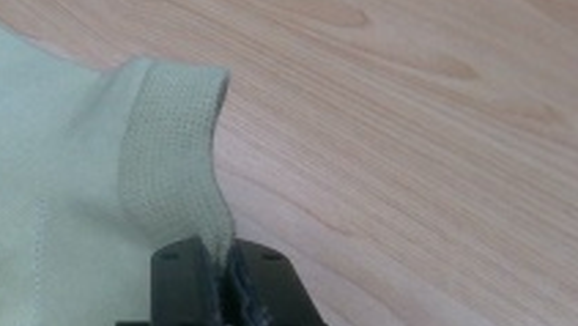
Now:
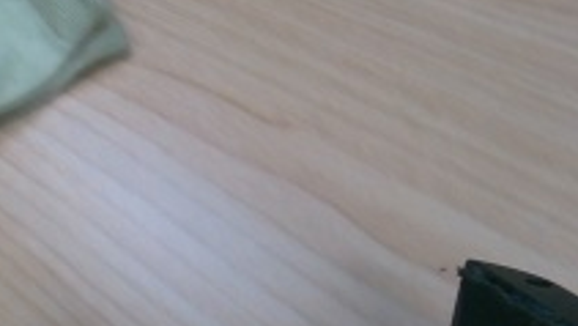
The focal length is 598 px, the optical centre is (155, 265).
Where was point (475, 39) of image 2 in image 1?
[494, 165]
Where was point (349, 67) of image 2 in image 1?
[397, 184]
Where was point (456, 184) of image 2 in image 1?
[474, 290]
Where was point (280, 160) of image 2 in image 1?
[345, 263]
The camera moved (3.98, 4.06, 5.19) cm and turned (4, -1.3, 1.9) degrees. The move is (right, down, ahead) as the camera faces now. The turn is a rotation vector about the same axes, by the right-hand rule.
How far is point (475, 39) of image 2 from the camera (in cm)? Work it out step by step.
Match in image 1: (494, 165)
Lens distortion: small
With the camera's turn undone = (494, 165) rotated by (-4, 1.3, -1.9) degrees = (506, 195)
Shift in y = 195 - 39 = 156 px
Pixels from centre = 195 - 265 = -70 px
Depth = (focal length * move down - pixels from centre * move ahead) / shift = (598 * 4.06 - (-70) * 5.19) / 156 = (2427.88 - (-363.3)) / 156 = 2791.18 / 156 = 17.9 cm
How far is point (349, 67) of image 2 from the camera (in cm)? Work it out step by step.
Match in image 1: (397, 184)
Lens distortion: small
With the camera's turn undone = (397, 184) rotated by (-4, 1.3, -1.9) degrees = (409, 217)
Shift in y = 217 - 67 = 150 px
Pixels from centre = 217 - 265 = -48 px
Depth = (focal length * move down - pixels from centre * move ahead) / shift = (598 * 4.06 - (-48) * 5.19) / 150 = (2427.88 - (-249.12)) / 150 = 2677 / 150 = 17.8 cm
